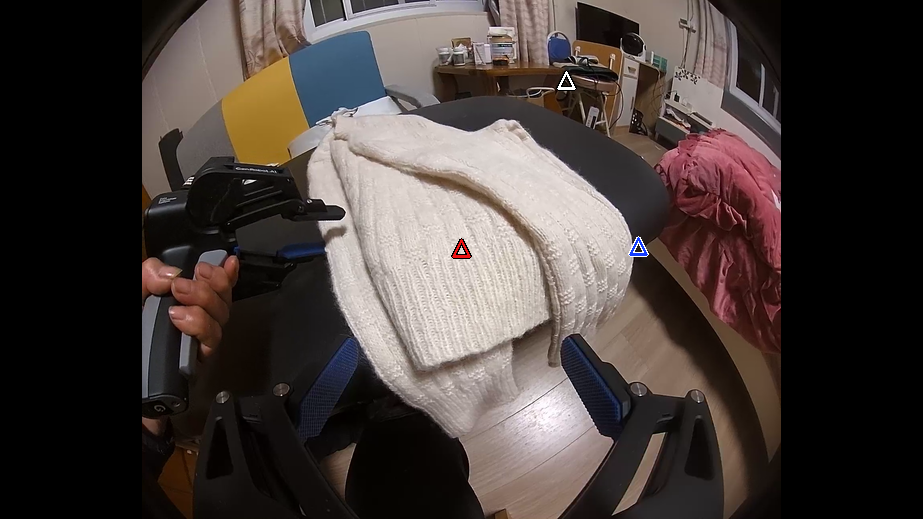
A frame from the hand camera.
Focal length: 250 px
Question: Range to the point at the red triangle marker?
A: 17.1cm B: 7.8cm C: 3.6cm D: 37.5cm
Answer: A

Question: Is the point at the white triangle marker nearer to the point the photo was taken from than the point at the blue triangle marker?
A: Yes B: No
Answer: B

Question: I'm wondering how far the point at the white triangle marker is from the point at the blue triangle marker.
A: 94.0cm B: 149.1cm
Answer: B

